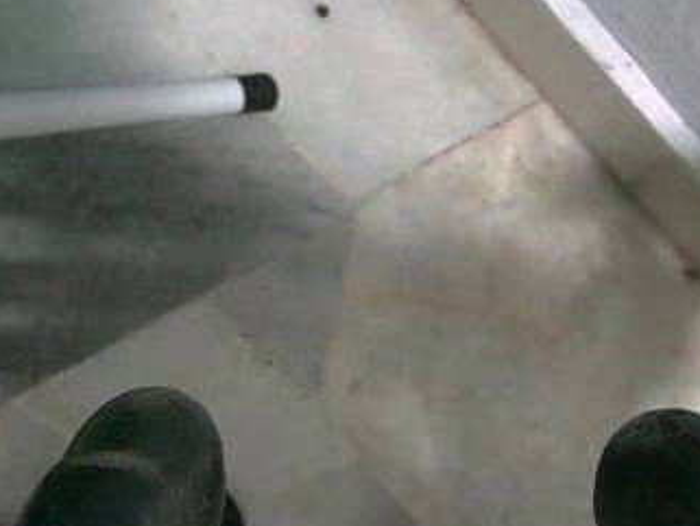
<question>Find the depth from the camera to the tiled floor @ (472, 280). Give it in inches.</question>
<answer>Its depth is about 26.2 inches.</answer>
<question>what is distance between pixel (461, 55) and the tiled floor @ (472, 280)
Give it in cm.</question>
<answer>Straight line: 17.2 centimetres.</answer>
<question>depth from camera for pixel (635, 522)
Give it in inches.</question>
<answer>Estimated at 3.6 inches.</answer>
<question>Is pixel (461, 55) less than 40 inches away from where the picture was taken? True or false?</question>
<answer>true</answer>
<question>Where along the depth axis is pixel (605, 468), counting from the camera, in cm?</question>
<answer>I'd say 10.1 centimetres.</answer>
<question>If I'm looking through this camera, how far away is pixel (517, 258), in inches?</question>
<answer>26.5 inches.</answer>
